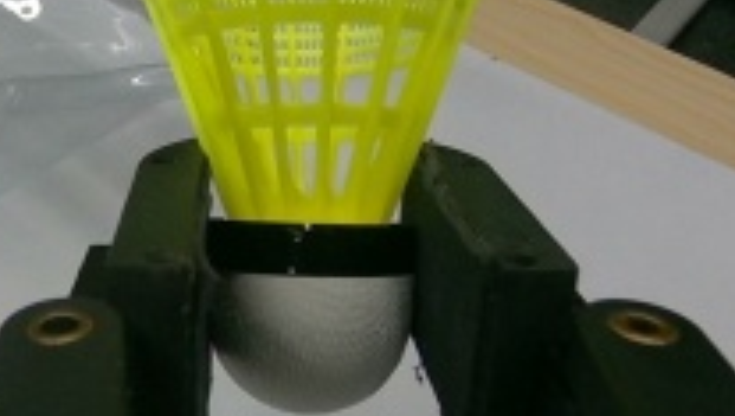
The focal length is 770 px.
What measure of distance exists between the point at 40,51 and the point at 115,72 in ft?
0.128

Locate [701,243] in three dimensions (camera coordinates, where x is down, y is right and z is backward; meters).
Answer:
(0.013, 0.125, -0.321)

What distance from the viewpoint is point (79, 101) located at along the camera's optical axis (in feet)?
1.063

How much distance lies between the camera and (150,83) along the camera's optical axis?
1.106 ft

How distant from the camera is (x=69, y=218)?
0.283 metres

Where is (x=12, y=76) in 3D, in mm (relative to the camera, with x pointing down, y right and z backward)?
(-59, -160, -326)

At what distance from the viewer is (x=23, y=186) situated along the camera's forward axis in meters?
0.290

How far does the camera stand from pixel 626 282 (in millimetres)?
303

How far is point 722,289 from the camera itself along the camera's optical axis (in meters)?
0.308

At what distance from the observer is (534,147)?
343 millimetres

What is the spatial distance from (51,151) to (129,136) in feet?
0.108

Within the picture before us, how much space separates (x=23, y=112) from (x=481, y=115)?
0.201 m

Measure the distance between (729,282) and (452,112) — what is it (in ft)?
0.409

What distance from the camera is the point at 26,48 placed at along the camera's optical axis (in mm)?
339

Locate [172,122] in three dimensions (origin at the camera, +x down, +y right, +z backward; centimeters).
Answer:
(-3.7, -8.5, -32.5)

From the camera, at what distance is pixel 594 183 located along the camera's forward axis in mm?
333

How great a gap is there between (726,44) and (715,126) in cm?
120.0

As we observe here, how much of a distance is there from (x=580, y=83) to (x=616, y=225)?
112mm
